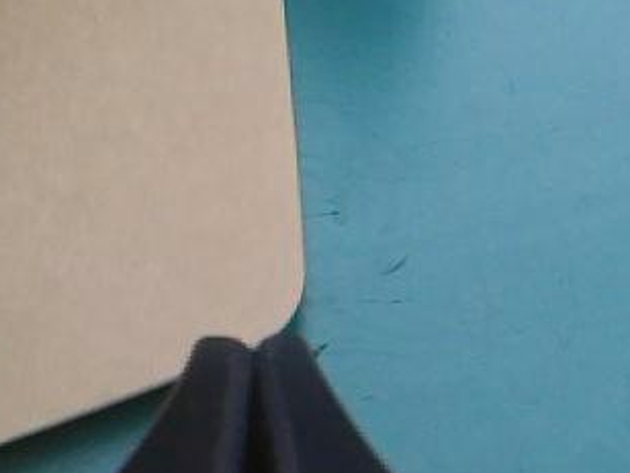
lens-to-spot at pixel (x=571, y=205) distance - 0.28 m
range the spot at pixel (x=571, y=205) to the spot at pixel (x=410, y=222) - 0.04 m
estimated 3D distance, the spot at pixel (x=66, y=263) to the spot at pixel (x=418, y=363) - 0.09 m
the spot at pixel (x=262, y=402) → the spot at pixel (x=395, y=136) length - 0.20 m
the spot at pixel (x=395, y=136) distance from lens - 0.29 m
deeper object, the spot at pixel (x=262, y=402) vs the spot at pixel (x=50, y=467) - the spot at pixel (x=50, y=467)
camera range to the spot at pixel (x=418, y=363) - 0.26 m
